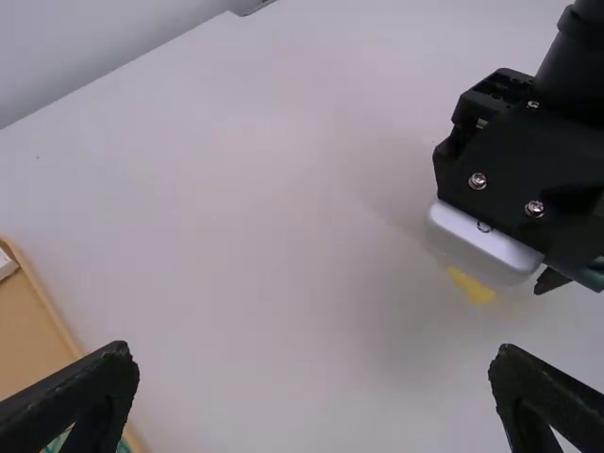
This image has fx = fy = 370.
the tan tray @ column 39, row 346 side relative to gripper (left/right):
left
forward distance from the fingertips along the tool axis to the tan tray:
11.3 centimeters
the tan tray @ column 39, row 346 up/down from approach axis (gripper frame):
down 10.3 centimeters
